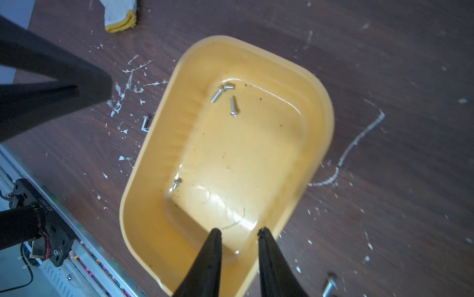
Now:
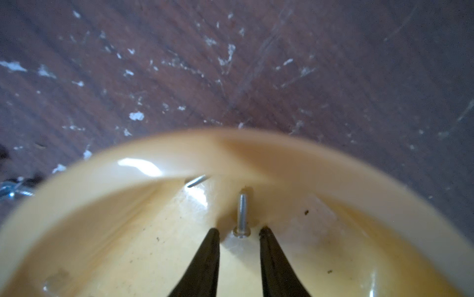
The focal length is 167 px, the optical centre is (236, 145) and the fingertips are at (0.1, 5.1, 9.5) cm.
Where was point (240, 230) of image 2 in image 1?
[233, 112]
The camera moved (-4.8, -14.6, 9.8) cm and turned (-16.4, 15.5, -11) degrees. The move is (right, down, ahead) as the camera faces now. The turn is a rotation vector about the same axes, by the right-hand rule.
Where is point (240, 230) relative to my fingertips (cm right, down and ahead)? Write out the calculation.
Match in image 1: (233, 112)
Lens distortion: small
With the camera's turn undone = (233, 112) rotated by (16.4, -15.5, 11) degrees = (196, 51)
Parallax in y = 51 − 230 = -179 px
Pixels from centre = 51 − 145 = -94 px
Depth = (focal length × move down − pixels from centre × move ahead) ÷ parallax = (167 × (-14.6) − (-94) × 9.8) ÷ (-179) = (-2438.2 − (-921.2)) ÷ (-179) = -1517 ÷ (-179) = 8.5 cm
Right of the camera ≈ 0.2 cm
Down from the camera ≈ 4.0 cm
From the fingertips = (right, down, depth) − fingertips = (0.2, 4.0, 8.5) − (0.1, 5.1, 9.5) = (0.1, -1.1, -1.0) cm
Would closing now pinch that exact spot? maybe
